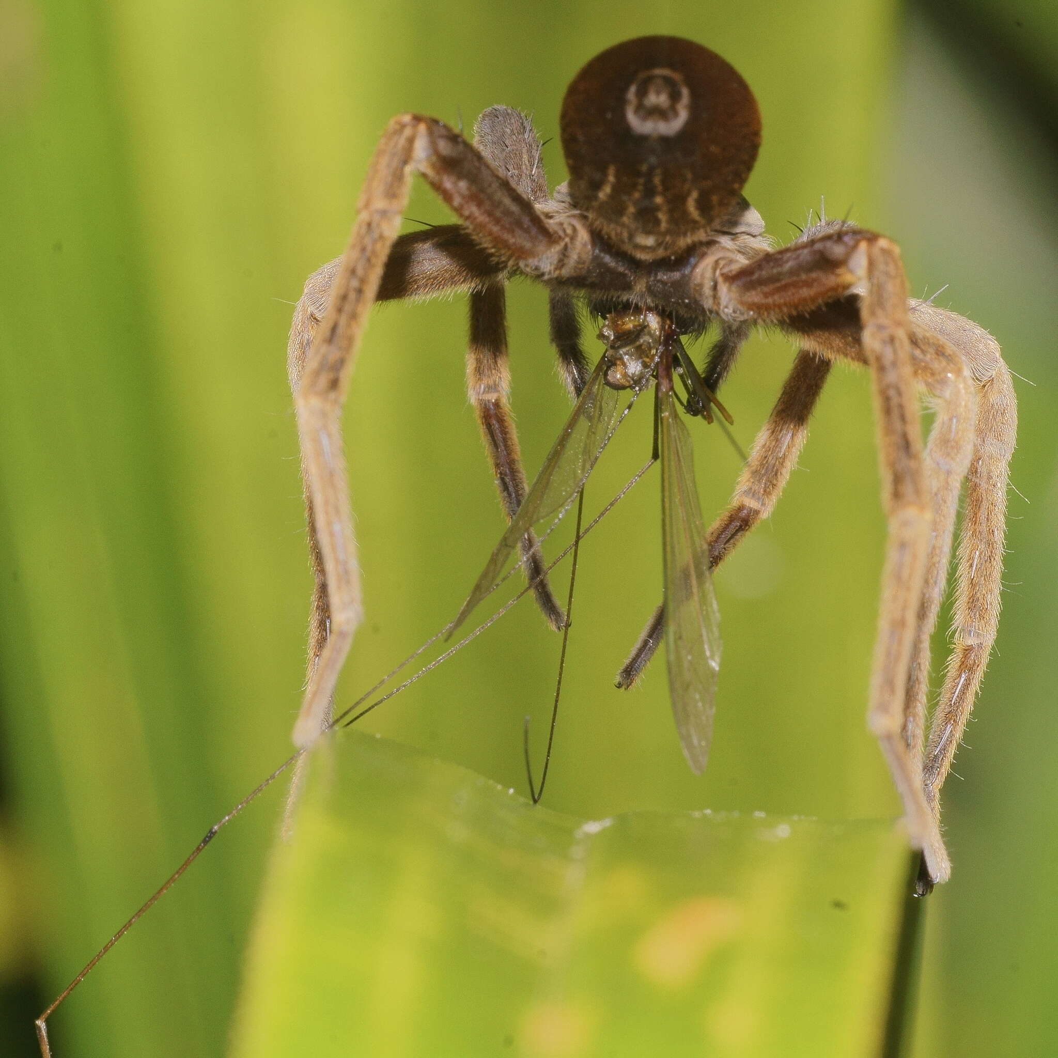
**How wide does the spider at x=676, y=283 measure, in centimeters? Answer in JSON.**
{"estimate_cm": 2.8}

